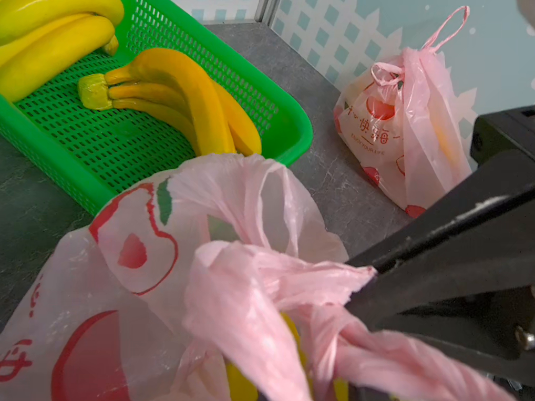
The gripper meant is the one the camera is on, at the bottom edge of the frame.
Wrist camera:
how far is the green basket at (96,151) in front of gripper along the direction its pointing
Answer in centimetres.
Looks like 30.2cm.
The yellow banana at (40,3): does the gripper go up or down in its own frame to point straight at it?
Move the gripper up.
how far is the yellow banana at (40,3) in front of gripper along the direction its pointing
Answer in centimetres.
Looks like 32.9cm.
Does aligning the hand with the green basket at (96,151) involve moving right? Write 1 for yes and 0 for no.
0
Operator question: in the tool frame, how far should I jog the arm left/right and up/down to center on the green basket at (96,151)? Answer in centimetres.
The gripper should go 24.5cm to the left and 4.8cm down.
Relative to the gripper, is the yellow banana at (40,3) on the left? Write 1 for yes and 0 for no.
1
